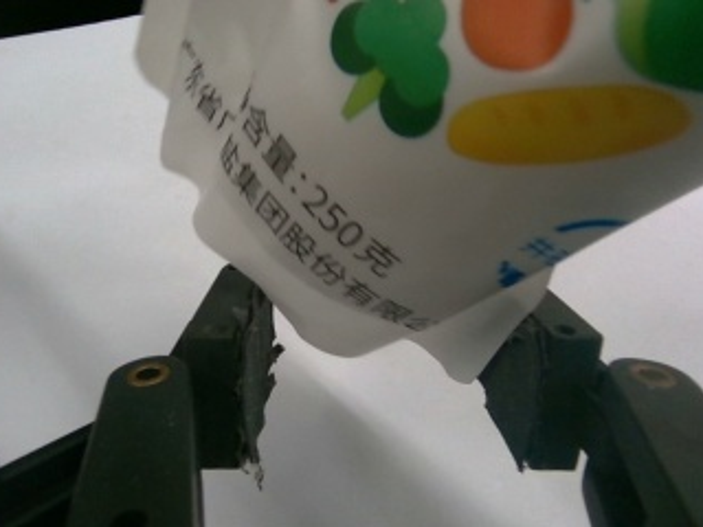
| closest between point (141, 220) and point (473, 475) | Point (473, 475) |
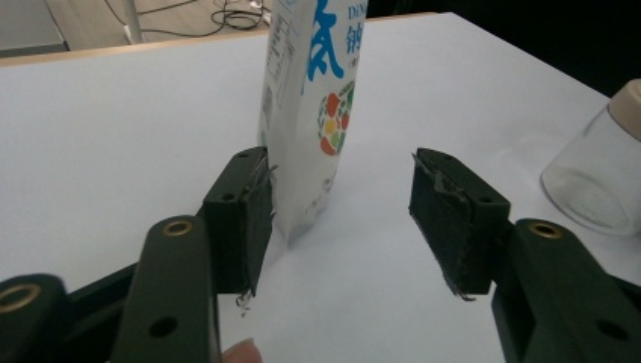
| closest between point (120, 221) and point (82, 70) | Point (120, 221) |
